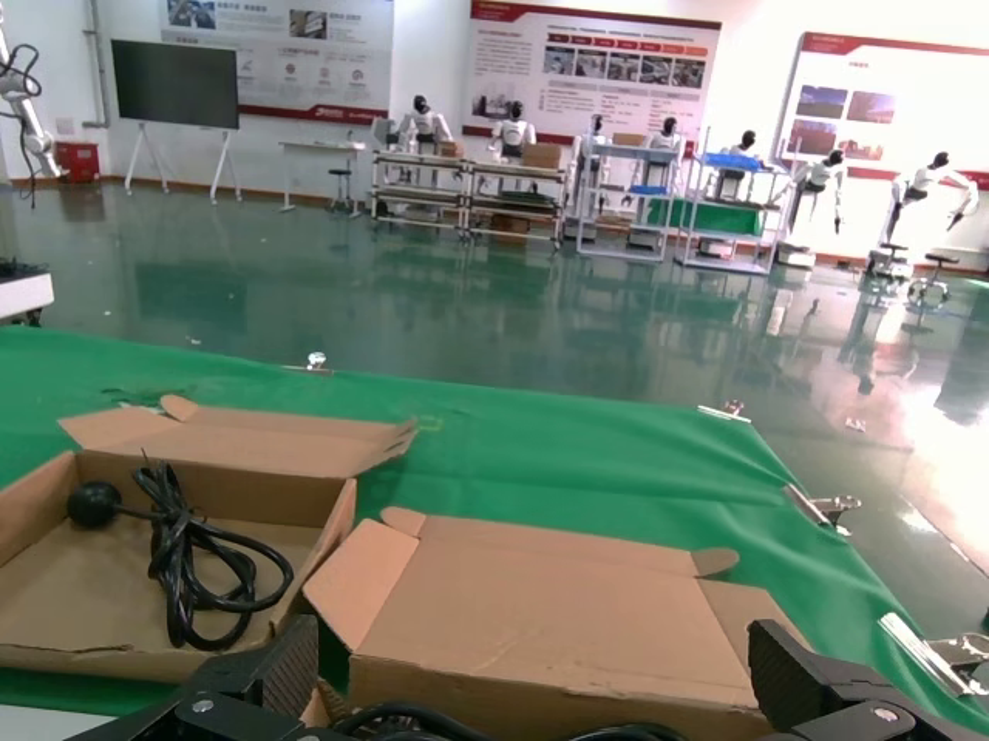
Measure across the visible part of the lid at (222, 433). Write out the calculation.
Real size ≈ 30.9 cm
Endpoints: (73, 417), (400, 453)
Apparent size = √((400 − 73)² + (453 − 417)²) = 329 px
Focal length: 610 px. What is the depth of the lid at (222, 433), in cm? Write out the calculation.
Distance = focal length × real size / apparent size = 610 × 30.9 / 329 = 57.3 cm
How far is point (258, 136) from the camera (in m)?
6.867
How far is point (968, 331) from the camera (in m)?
5.192
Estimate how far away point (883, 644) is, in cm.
45.3
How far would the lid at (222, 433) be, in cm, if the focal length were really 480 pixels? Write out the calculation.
Distance = focal length × real size / apparent size = 480 × 30.9 / 329 = 45.1 cm
